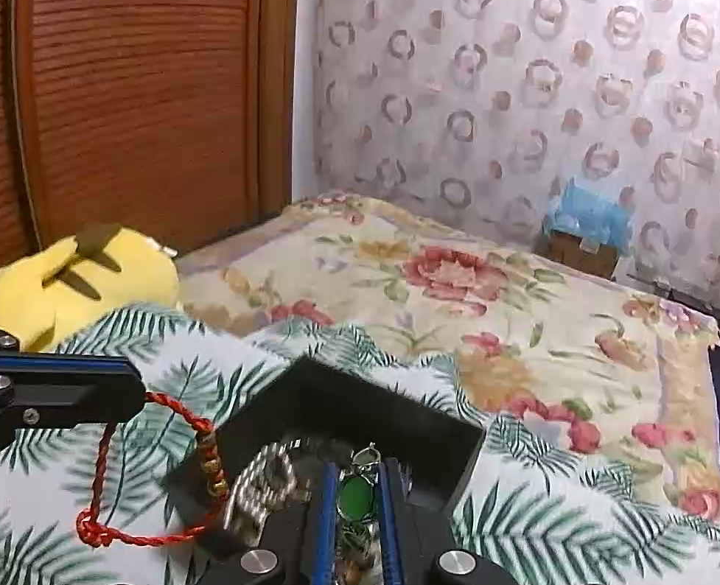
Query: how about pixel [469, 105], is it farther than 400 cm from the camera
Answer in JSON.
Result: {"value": false}
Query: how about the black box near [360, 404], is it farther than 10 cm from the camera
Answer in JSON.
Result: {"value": true}
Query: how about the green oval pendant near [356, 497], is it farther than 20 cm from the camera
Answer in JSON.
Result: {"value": false}
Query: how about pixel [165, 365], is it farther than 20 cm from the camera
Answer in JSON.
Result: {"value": true}
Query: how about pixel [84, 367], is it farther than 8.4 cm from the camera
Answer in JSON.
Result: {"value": true}
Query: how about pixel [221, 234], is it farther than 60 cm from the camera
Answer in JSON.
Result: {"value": true}
